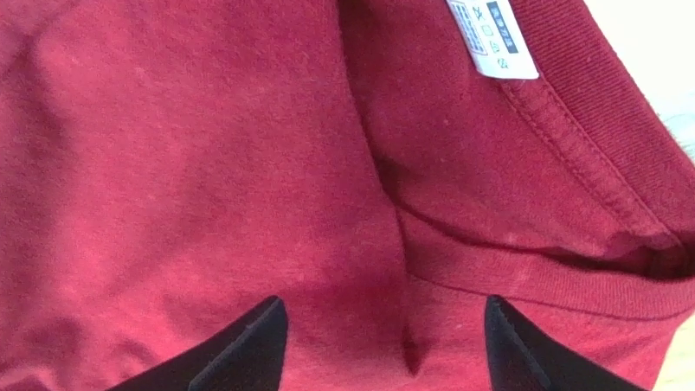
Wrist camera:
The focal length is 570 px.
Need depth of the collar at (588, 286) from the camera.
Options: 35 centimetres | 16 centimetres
16 centimetres
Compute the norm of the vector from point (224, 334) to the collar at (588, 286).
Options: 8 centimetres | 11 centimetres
11 centimetres
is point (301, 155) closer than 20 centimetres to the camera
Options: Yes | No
Yes
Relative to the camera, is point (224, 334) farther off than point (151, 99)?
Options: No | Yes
No
